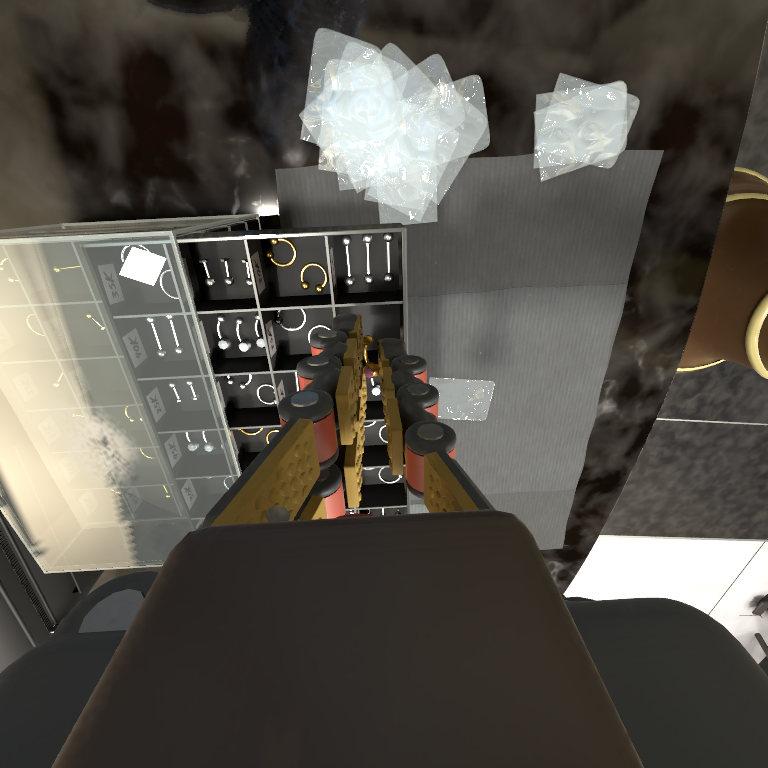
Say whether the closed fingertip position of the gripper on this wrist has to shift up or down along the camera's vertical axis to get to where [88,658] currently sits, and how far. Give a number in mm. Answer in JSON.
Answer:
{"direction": "down", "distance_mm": 37}

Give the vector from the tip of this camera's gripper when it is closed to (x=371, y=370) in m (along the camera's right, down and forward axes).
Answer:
(0.000, -0.001, 0.012)

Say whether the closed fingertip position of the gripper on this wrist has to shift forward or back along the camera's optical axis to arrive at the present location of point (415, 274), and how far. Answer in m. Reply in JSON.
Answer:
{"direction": "forward", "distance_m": 0.173}

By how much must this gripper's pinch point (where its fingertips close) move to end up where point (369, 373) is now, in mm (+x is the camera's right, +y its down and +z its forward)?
(-1, 0, 13)

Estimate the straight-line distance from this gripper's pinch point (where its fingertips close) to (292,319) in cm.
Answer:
8.4

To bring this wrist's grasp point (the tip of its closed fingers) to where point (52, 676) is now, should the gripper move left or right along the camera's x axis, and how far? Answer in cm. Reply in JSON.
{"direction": "left", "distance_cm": 3.1}

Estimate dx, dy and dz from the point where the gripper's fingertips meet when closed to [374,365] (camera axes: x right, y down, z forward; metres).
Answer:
(0.001, -0.004, 0.013)

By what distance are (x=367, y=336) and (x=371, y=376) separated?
0.064ft

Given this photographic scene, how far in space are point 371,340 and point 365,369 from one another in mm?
15

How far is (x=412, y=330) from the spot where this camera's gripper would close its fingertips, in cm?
20.5

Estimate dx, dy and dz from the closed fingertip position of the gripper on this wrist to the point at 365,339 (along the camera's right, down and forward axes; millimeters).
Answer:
(-3, -16, 9)

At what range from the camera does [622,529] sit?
1.610m

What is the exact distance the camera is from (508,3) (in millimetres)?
261

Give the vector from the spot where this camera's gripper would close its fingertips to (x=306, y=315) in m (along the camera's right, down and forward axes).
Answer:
(-0.041, -0.036, 0.057)

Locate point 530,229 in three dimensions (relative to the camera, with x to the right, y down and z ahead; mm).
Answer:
(128, -135, 328)

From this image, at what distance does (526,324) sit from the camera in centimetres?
36.7

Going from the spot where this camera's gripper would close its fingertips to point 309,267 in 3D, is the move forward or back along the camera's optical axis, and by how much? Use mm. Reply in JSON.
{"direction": "forward", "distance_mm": 45}

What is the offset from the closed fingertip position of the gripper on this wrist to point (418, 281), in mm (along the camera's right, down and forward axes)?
(37, -89, 176)

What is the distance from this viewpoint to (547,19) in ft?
0.870
